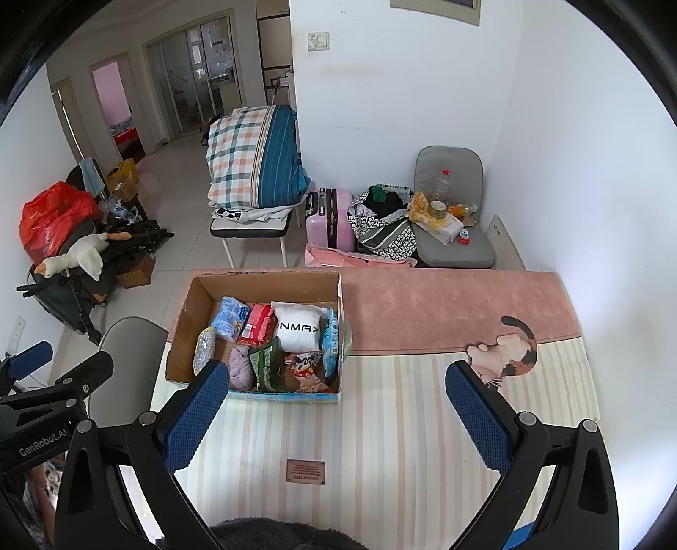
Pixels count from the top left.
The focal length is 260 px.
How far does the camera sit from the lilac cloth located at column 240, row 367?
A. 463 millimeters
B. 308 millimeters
A
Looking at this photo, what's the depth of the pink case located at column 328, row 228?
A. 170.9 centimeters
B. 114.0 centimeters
B
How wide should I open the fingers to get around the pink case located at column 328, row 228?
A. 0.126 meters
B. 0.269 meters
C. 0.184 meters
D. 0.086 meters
C
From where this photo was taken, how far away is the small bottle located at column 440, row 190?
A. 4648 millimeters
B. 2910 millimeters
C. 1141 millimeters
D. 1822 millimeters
C
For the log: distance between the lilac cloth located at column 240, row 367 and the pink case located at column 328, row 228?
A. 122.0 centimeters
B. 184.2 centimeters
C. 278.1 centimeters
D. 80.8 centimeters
D
